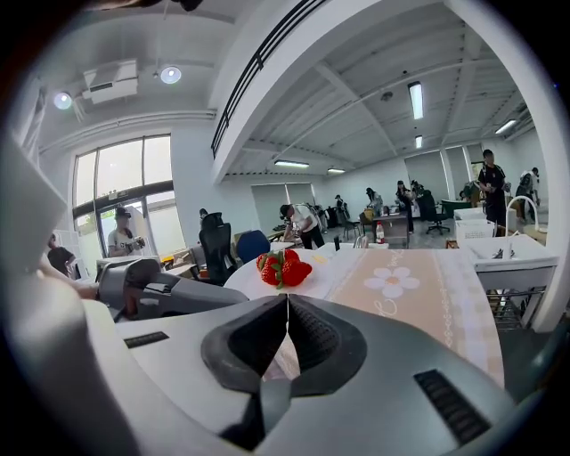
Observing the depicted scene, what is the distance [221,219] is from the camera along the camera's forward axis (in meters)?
1.480

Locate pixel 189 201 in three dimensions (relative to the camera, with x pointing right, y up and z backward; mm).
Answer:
(-2792, 775, -3272)

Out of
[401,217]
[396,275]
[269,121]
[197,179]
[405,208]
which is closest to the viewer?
[396,275]

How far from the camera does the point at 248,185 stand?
13.856 ft

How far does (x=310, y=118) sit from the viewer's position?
2075 mm

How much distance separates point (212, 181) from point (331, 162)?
3875 mm

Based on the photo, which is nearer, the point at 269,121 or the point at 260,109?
the point at 260,109

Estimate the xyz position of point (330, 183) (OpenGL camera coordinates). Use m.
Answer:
(1.834, 1.963, -5.413)

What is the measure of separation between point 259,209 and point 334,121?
333.8 cm

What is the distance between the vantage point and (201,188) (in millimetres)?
3445

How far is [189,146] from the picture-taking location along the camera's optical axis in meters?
3.136

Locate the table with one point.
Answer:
(419, 286)

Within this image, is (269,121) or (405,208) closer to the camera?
(269,121)

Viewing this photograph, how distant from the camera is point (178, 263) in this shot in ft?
8.509

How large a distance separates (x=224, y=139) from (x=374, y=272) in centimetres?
311.7

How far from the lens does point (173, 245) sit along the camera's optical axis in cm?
318.2

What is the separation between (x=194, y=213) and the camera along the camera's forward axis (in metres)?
3.360

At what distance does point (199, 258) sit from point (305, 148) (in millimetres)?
4068

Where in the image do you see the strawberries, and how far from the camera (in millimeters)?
(286, 268), 149 millimeters
